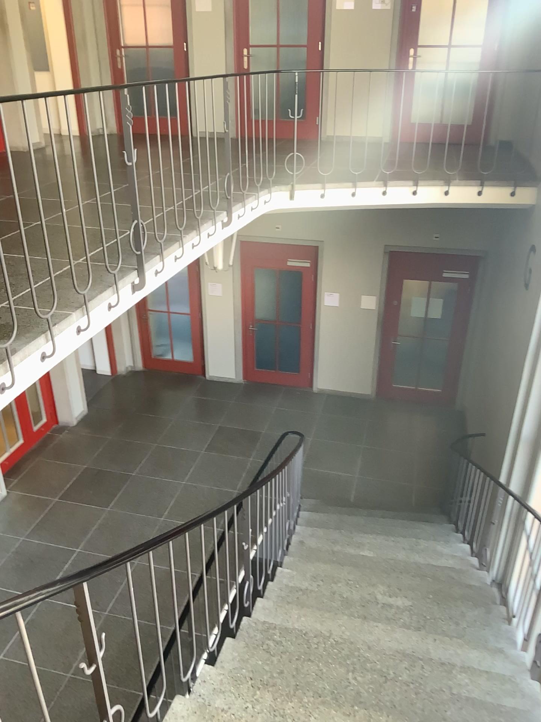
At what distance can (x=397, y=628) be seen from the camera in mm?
3607

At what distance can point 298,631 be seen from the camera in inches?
136

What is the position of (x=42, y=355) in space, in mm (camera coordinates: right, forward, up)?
(-977, 2557, 15)

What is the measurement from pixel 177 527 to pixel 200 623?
0.69m

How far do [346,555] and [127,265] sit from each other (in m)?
3.04

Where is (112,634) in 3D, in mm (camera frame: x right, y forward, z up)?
(-532, 2012, -923)

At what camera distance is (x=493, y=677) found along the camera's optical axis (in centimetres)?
316

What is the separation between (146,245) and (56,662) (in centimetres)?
231

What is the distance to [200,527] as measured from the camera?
2639 mm

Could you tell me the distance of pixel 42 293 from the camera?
8.68ft

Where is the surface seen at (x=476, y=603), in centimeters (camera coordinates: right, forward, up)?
(144, 423, -172)

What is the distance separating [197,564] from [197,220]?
226 centimetres

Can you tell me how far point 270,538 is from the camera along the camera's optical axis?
4.60 metres

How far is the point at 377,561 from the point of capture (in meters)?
4.89

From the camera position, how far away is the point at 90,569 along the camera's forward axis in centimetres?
179

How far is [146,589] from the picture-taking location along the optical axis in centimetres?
216
